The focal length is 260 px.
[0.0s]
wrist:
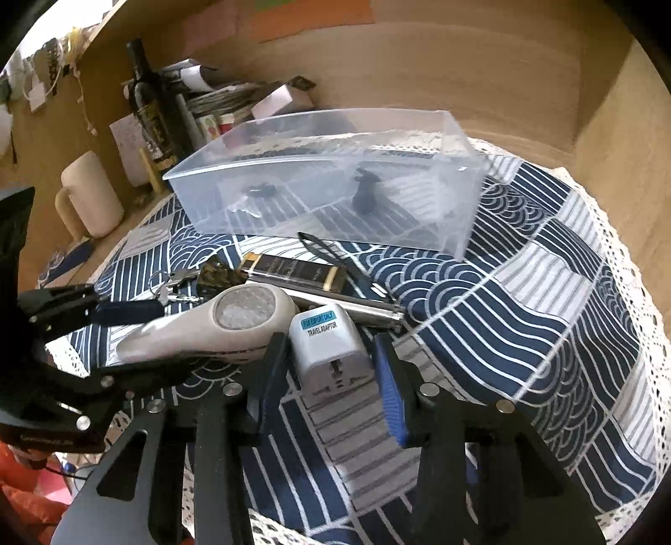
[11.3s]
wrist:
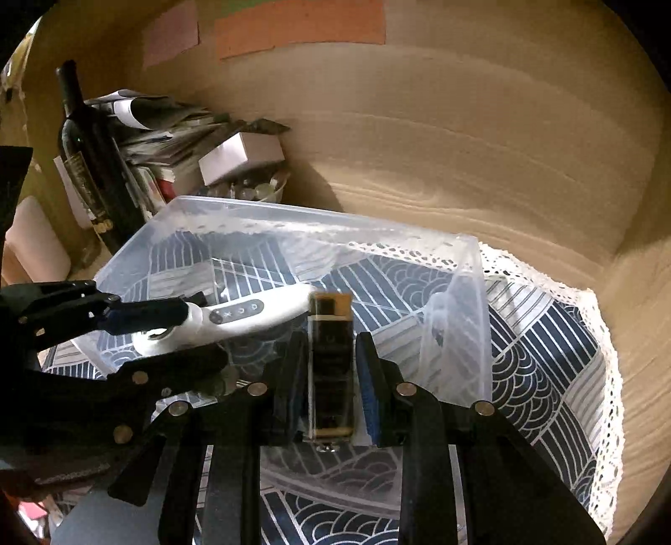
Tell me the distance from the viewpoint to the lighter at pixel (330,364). 108 millimetres
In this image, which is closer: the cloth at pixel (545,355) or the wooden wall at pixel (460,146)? The cloth
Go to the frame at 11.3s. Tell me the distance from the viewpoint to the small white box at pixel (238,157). 224 millimetres
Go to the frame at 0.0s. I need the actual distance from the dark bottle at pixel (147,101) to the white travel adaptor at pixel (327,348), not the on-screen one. 408 millimetres
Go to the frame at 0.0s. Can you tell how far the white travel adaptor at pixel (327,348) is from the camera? 108 millimetres
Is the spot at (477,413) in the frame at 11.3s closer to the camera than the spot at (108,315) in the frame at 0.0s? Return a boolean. True
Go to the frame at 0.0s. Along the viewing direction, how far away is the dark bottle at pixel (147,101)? 241 millimetres
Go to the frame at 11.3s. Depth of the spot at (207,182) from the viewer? 251 millimetres
